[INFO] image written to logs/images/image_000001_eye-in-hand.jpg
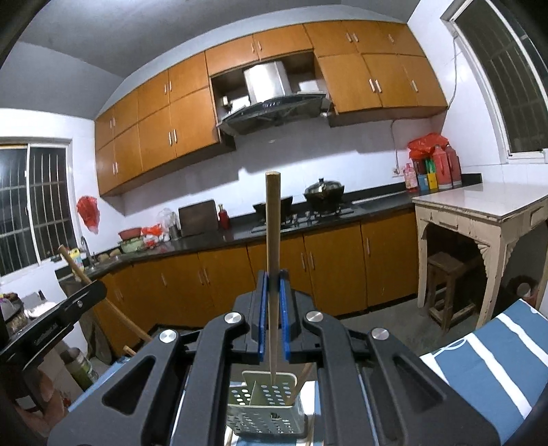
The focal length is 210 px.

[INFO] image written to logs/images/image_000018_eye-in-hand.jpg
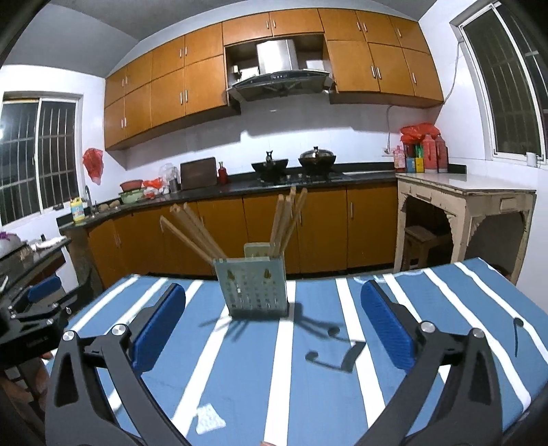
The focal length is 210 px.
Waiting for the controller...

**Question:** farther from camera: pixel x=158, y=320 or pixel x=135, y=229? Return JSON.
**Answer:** {"result": "pixel x=135, y=229"}

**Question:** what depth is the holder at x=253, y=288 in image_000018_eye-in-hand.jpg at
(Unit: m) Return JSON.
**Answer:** {"result_m": 0.39}

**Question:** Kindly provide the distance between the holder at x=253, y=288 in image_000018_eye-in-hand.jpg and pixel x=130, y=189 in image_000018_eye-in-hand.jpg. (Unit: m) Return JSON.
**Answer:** {"result_m": 2.27}

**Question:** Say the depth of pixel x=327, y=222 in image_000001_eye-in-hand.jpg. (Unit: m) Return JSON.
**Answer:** {"result_m": 1.30}

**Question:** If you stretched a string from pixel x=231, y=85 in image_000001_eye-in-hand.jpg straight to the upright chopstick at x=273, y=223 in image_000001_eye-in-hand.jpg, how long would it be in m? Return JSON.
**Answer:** {"result_m": 2.07}

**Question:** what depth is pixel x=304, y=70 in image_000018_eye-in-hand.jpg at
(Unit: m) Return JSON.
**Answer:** {"result_m": 1.32}

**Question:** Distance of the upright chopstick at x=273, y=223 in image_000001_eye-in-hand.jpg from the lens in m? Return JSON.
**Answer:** {"result_m": 0.10}

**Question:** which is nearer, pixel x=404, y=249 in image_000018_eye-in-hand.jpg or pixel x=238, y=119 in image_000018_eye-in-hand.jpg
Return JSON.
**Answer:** {"result": "pixel x=404, y=249 in image_000018_eye-in-hand.jpg"}

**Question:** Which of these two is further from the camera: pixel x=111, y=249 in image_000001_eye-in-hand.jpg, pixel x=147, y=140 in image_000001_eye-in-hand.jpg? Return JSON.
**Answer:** {"result": "pixel x=111, y=249 in image_000001_eye-in-hand.jpg"}

